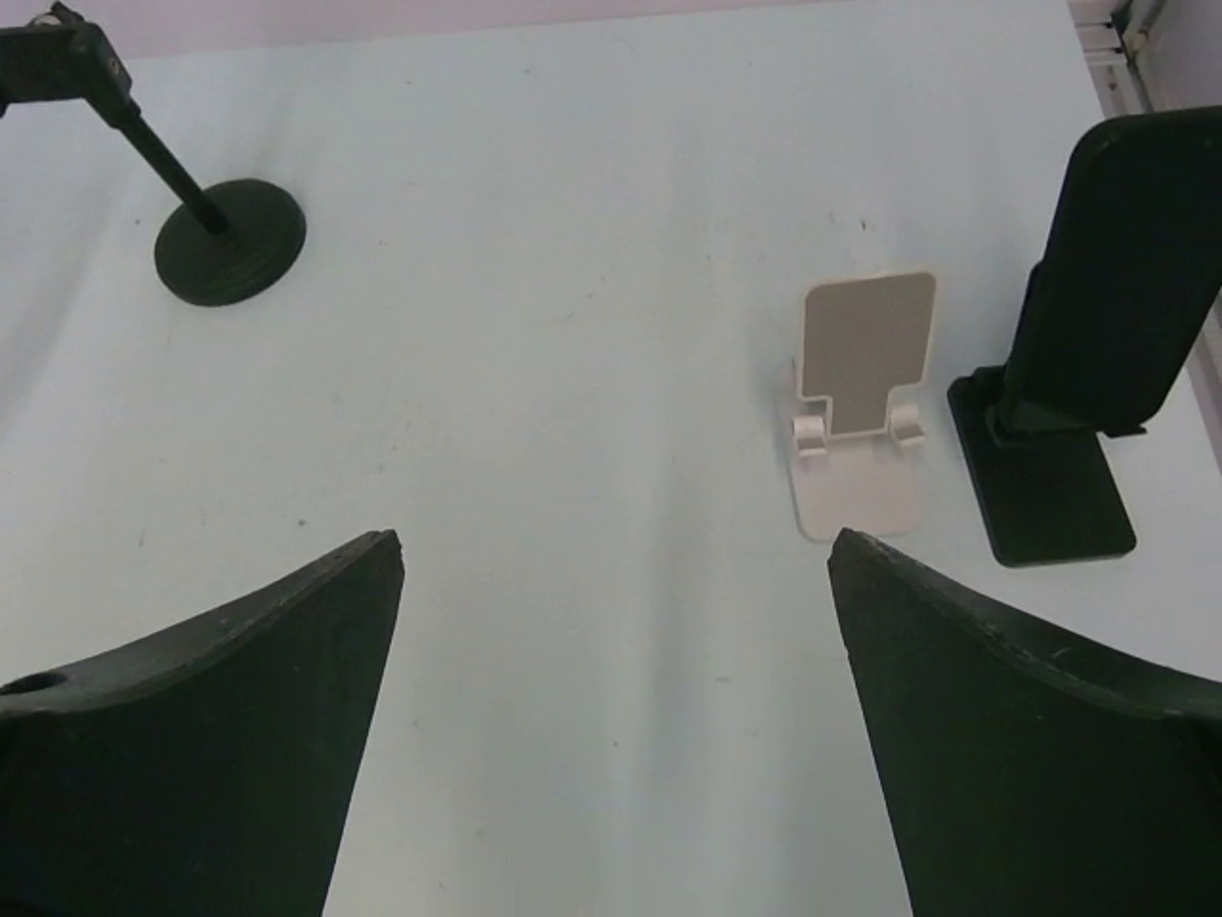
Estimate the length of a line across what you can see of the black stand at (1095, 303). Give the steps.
Actual span ≈ 21.5 cm
Endpoints: (1010, 564), (1158, 116)
Span in the image = √((1158 - 1010)² + (564 - 116)²) = 472 px
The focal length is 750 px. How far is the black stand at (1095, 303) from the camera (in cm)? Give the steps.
Depth = focal length × actual span / span in the image = 750 × 21.5 / 472 = 34.2 cm
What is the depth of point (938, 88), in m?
0.54
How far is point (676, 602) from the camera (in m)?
0.41
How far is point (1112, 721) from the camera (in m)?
0.07
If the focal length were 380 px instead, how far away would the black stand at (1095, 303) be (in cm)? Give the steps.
Depth = focal length × actual span / span in the image = 380 × 21.5 / 472 = 17.3 cm
